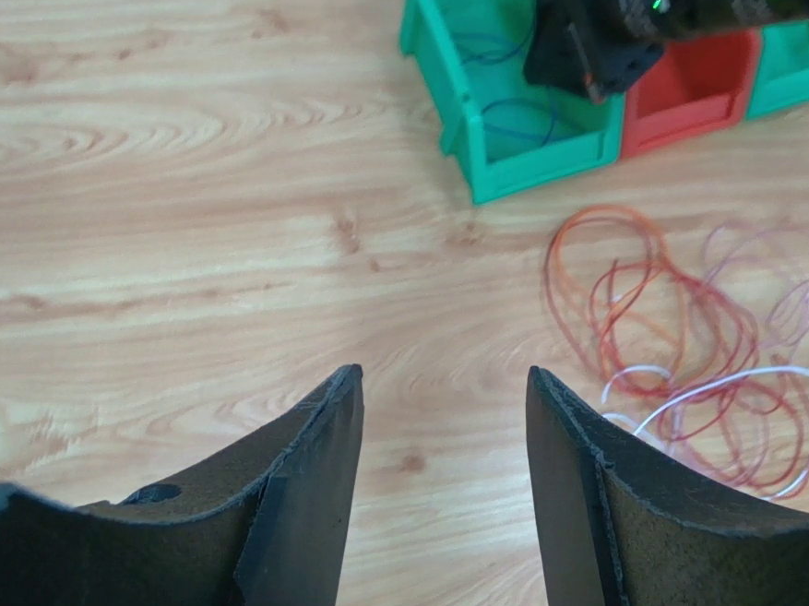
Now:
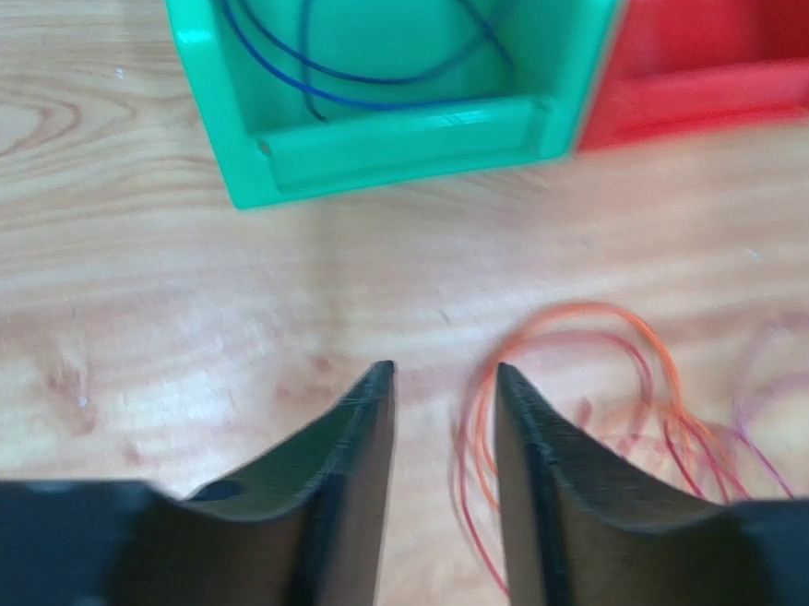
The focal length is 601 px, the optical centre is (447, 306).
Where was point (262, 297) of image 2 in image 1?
[441, 192]
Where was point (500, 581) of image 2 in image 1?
[583, 358]
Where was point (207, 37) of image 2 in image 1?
[448, 45]
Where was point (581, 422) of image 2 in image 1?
[613, 272]
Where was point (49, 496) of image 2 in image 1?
on the gripper
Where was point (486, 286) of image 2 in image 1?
[553, 194]
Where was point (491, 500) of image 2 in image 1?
[565, 311]
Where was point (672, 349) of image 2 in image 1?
[663, 235]
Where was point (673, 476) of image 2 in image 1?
[674, 309]
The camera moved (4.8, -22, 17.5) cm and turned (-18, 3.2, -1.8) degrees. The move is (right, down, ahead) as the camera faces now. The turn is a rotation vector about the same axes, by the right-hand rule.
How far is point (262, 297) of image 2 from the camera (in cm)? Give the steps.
Same point in image 1: (441, 192)
Lens distortion: small
Without the rotation = (441, 192) rotated by (18, -3.2, 1.8) degrees = (412, -25)
Parallax in y = -25 - 297 = -322 px
Pixels from centre = -25 - 306 = -331 px
Depth = (focal length * move down - pixels from centre * move ahead) / parallax = (601 * (-22) - (-331) * 17.5) / (-322) = (-13222 - (-5792.5)) / (-322) = -7429.5 / (-322) = 23.1 cm
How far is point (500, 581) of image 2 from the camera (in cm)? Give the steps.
Same point in image 1: (583, 358)
Lens distortion: small
Without the rotation = (583, 358) rotated by (18, -3.2, 1.8) degrees = (552, 171)
Parallax in y = 171 - 581 = -410 px
Pixels from centre = 171 - 306 = -135 px
Depth = (focal length * move down - pixels from centre * move ahead) / parallax = (601 * (-22) - (-135) * 17.5) / (-410) = (-13222 - (-2362.5)) / (-410) = -10859.5 / (-410) = 26.5 cm
